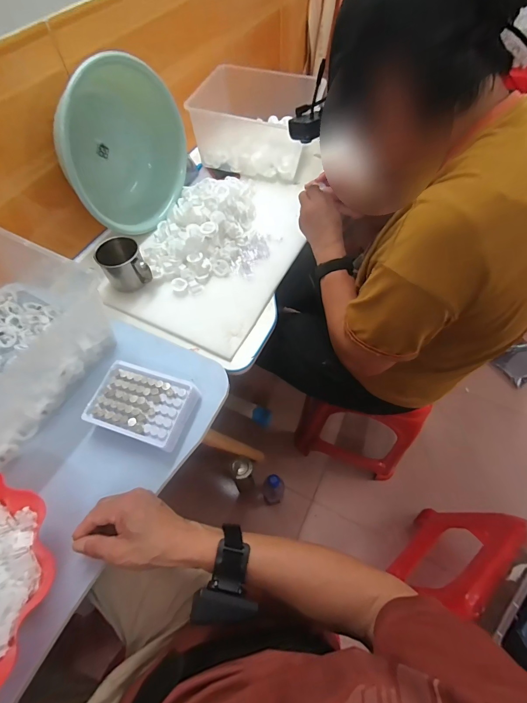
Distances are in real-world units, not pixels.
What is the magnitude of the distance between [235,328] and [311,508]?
0.71m

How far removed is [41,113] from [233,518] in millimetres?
1109

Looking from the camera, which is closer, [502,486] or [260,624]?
[260,624]

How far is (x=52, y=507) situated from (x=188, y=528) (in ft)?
0.62

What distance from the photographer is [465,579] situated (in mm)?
643

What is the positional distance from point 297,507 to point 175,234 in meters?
0.86

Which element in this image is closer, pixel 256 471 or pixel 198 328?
pixel 198 328

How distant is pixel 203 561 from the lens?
1.264ft

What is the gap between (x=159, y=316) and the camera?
2.193ft

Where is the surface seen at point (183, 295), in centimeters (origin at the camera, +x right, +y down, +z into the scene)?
(-16.0, -11.2, 69.1)

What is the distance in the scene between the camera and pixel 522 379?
50.50 inches

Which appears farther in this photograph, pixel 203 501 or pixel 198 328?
pixel 203 501

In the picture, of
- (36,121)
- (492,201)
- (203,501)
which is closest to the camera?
(492,201)

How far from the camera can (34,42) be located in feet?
1.87

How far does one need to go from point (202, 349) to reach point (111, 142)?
1.624 ft

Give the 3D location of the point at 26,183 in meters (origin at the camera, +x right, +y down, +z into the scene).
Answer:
(-0.441, -0.313, 0.644)

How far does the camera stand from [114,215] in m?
0.78

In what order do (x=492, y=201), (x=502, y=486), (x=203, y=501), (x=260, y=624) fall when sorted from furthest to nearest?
1. (x=502, y=486)
2. (x=203, y=501)
3. (x=260, y=624)
4. (x=492, y=201)

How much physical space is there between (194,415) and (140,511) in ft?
0.49

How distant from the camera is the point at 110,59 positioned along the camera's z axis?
0.61m

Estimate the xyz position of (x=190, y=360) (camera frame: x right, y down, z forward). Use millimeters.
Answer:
(-117, 14, 557)

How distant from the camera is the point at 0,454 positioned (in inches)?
18.19

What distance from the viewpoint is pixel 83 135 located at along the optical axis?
0.69m
